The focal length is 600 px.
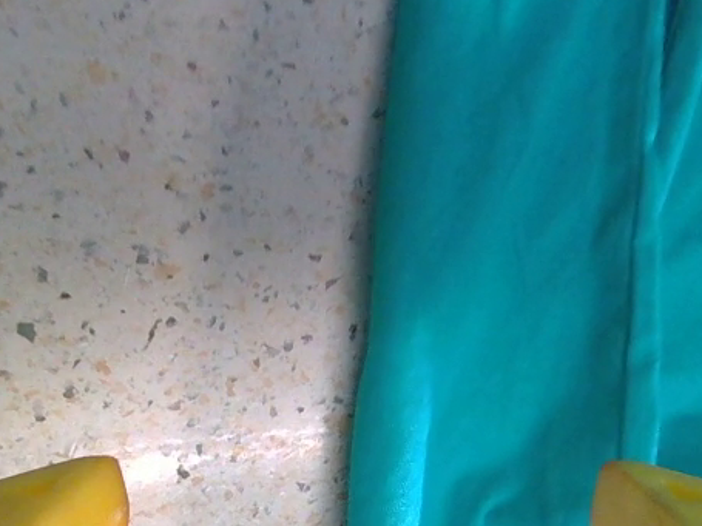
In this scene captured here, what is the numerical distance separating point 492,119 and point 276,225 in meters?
0.061

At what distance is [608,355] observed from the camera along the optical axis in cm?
17.4

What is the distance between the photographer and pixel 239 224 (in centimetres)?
13.5

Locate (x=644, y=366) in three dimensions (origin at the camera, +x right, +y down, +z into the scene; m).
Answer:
(0.086, 0.030, 0.176)

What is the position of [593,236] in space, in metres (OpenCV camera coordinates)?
(0.068, -0.007, 0.169)

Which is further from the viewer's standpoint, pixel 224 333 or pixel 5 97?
pixel 224 333

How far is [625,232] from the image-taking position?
0.561ft

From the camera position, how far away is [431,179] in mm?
148

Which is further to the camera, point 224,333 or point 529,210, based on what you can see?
point 529,210

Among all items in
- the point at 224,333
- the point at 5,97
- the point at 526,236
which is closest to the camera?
the point at 5,97

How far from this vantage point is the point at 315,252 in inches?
5.66

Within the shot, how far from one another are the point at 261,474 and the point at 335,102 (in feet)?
0.300

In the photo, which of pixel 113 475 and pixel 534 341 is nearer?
pixel 113 475

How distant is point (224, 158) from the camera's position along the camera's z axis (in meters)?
0.132

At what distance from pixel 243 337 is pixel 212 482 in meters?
0.036

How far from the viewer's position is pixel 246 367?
14.1cm

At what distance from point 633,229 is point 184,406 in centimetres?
13.1

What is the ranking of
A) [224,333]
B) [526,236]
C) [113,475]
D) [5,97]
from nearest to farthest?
[113,475] < [5,97] < [224,333] < [526,236]

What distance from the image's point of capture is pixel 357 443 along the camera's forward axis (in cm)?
15.0

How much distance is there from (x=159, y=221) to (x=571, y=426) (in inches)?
5.04

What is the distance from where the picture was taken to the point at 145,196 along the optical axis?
0.126 m

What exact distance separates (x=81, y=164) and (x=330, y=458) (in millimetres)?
92

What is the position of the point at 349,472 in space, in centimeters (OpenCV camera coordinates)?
(0.0, 5.5, 15.6)
